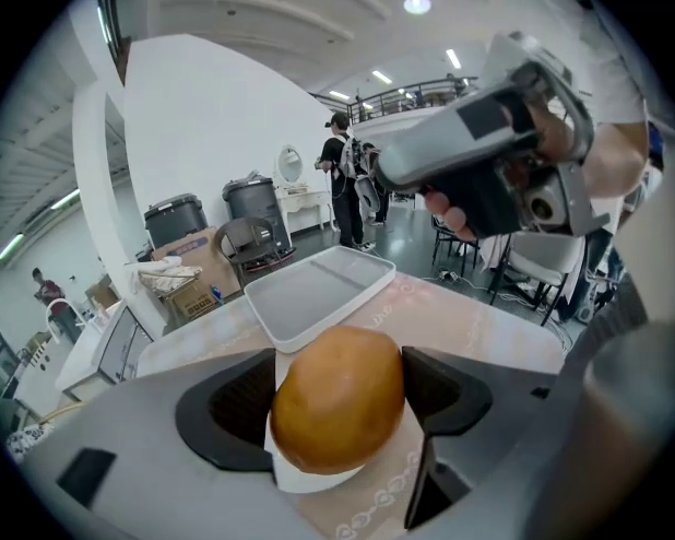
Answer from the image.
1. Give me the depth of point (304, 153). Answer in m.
2.495 m.
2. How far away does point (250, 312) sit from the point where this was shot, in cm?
31.4 cm.
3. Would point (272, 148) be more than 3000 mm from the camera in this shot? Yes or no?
No.
